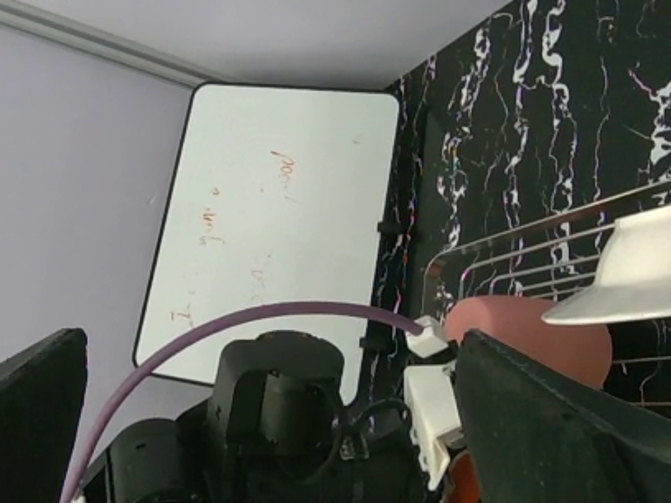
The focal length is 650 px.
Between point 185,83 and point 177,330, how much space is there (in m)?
0.36

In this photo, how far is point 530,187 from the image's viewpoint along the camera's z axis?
64.9 cm

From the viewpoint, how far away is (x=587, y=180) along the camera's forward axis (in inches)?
23.22

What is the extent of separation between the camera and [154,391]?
0.84 m

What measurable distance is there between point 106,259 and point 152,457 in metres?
0.53

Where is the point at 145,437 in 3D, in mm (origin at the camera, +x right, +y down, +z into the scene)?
(-115, 113, 379)

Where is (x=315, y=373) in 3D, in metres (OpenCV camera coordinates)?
(-0.011, 0.067, 0.356)

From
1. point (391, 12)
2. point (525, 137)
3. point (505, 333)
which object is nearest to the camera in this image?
point (505, 333)

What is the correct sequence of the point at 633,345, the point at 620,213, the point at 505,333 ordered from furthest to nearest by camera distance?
the point at 620,213 → the point at 633,345 → the point at 505,333

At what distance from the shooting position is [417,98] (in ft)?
2.85

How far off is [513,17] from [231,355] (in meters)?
0.55

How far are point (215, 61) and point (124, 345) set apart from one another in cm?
41.5

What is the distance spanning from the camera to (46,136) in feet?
2.70

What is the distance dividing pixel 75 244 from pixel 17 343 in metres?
0.14

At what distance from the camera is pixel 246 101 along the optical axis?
889 millimetres

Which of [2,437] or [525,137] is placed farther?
[525,137]

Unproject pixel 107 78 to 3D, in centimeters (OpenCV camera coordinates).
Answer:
(-31.7, -24.1, 87.5)

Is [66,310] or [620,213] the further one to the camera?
[66,310]

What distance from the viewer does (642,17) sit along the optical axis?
0.58m

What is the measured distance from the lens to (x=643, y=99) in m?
0.56

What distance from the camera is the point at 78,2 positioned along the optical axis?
31.14 inches

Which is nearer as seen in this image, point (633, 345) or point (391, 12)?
point (633, 345)

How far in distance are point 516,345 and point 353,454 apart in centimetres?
14.0
